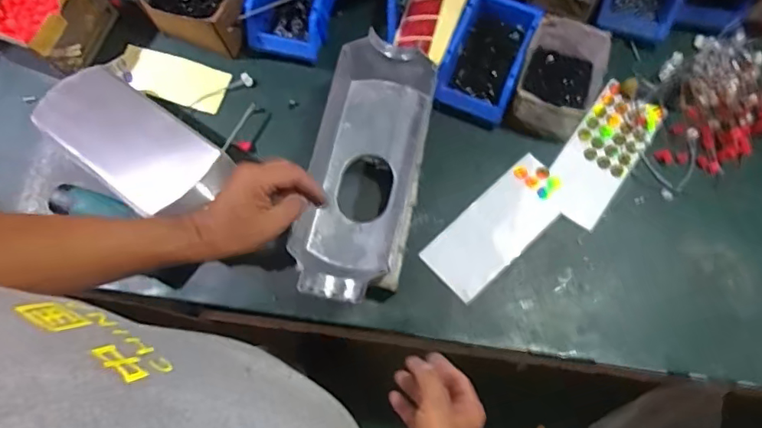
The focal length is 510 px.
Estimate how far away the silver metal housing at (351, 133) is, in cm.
72.2
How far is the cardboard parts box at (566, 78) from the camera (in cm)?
79.0
